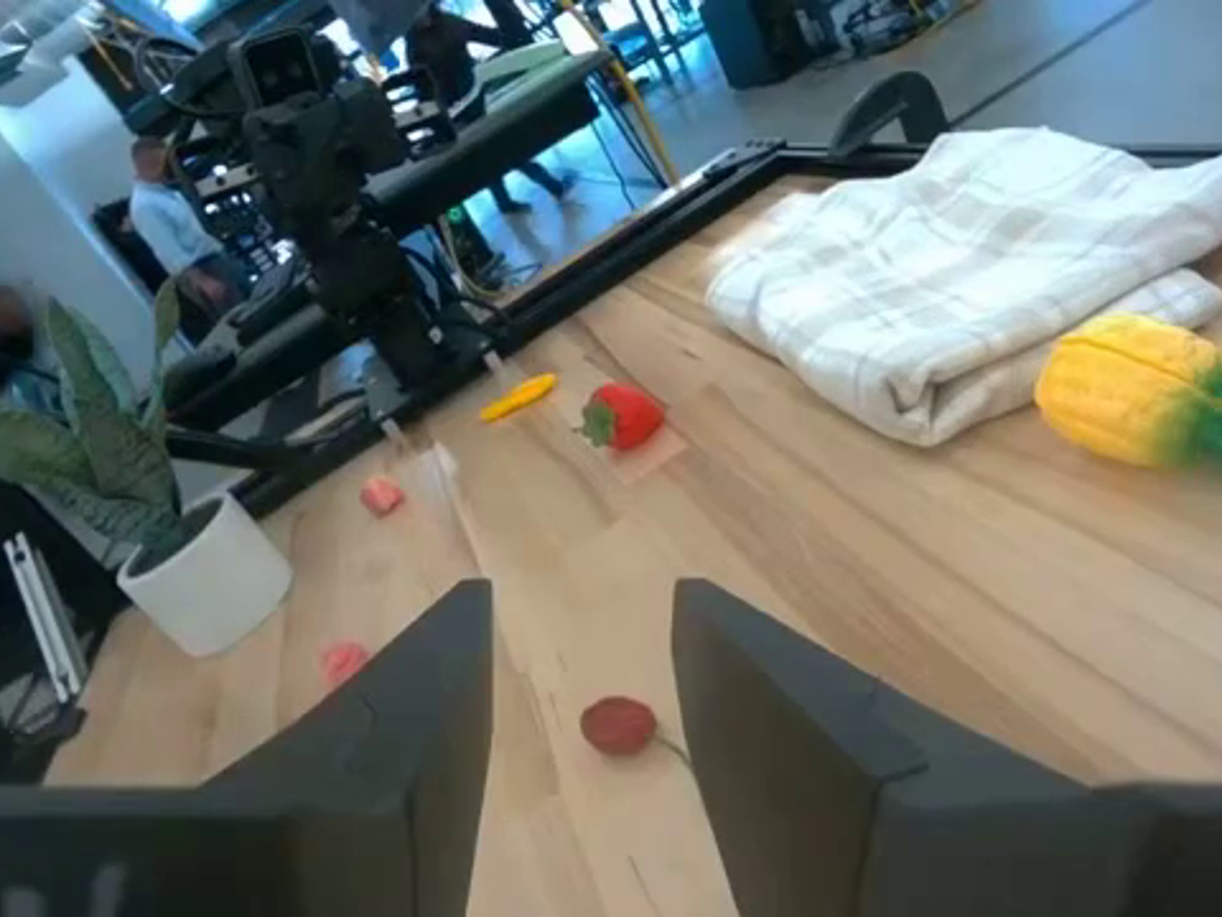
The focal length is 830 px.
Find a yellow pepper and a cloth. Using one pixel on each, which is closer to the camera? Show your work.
Yellow pepper: pixel (1141, 396), depth ≈ 26.4 cm
Cloth: pixel (915, 289), depth ≈ 41.0 cm
Compare the depths: 26.4 < 41.0
Closer to the camera: yellow pepper
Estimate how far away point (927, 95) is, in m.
0.636
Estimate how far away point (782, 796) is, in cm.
7.3
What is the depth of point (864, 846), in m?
0.060
